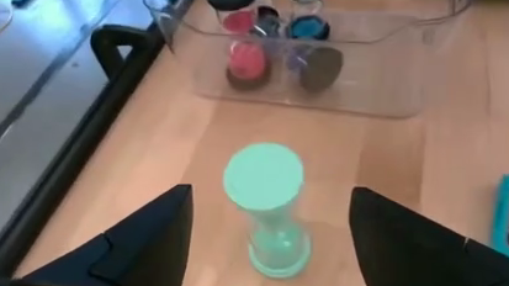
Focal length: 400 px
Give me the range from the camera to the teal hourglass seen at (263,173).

21.7 centimeters

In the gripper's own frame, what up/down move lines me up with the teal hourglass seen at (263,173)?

down by 3.9 centimeters

